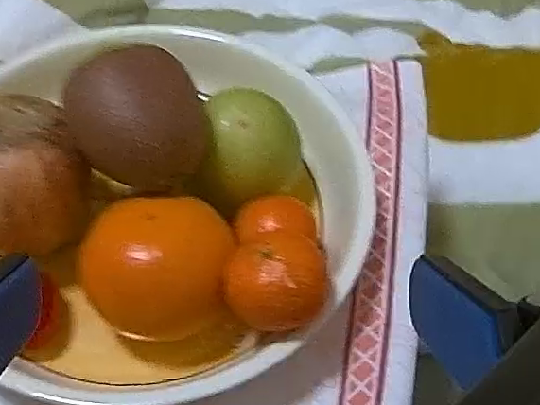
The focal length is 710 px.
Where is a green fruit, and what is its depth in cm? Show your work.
Position in the image: (253, 145)
Endpoints: (245, 202), (259, 91)
Span in the image = √((259 - 245)² + (202 - 91)²) = 112 px
Real span ≈ 4.5 cm
Distance = focal length × real span / span in the image = 710 × 4.5 / 112 = 28.5 cm
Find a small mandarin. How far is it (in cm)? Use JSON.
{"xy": [274, 279], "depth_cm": 22.6}
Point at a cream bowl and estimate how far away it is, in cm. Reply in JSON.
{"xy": [357, 168], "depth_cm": 28.7}
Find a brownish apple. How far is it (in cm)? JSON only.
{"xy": [5, 187], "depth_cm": 24.8}
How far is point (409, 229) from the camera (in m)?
0.295
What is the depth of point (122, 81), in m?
0.260
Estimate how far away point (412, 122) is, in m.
0.350
